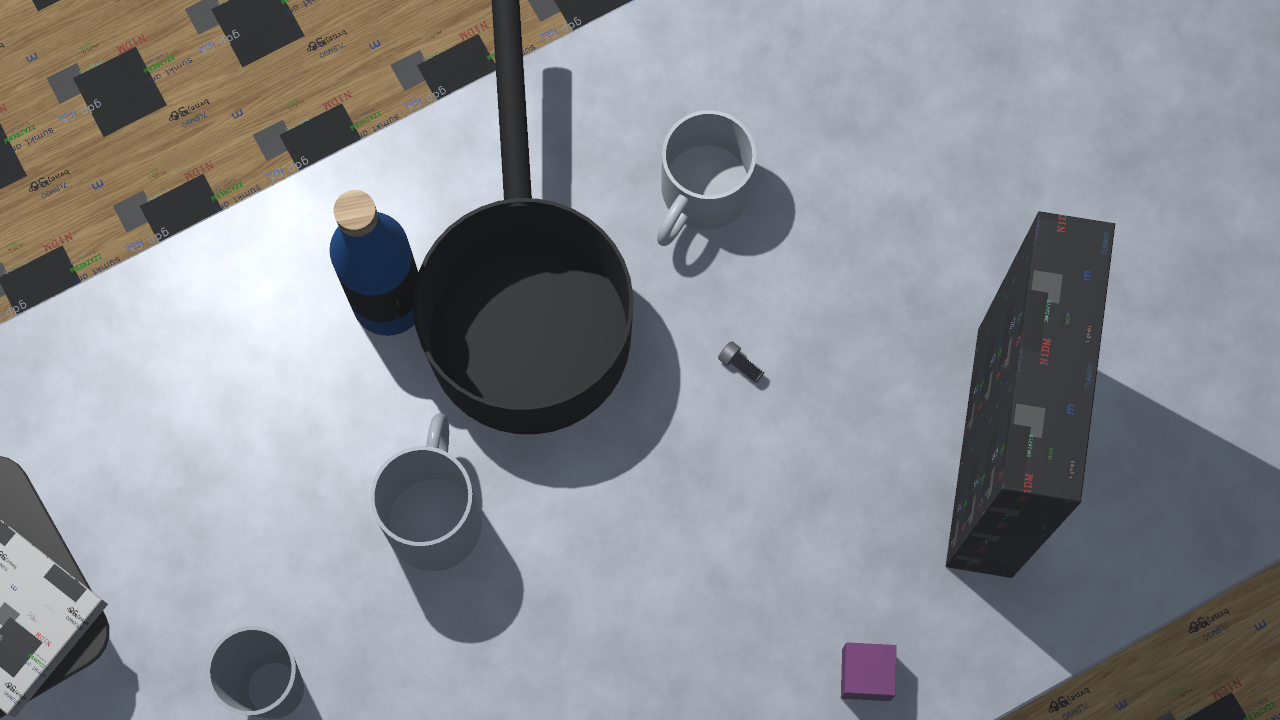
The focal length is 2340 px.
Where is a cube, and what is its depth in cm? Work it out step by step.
Position in the image: (868, 671)
Opposite edges: (867, 699), (870, 644)
Apparent size = √((870 − 867)² + (699 − 644)²) = 55 px
Physical size ≈ 4.2 cm
Distance = focal length × physical size / apparent size = 2340 × 4.2 / 55 = 178.7 cm
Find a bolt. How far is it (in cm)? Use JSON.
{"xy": [739, 361], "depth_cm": 187.7}
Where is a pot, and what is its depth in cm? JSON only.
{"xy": [523, 289], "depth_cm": 190.2}
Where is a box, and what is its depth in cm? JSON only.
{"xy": [1031, 397], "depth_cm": 157.1}
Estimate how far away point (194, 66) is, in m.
2.62
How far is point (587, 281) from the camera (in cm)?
190.4
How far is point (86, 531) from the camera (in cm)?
185.6
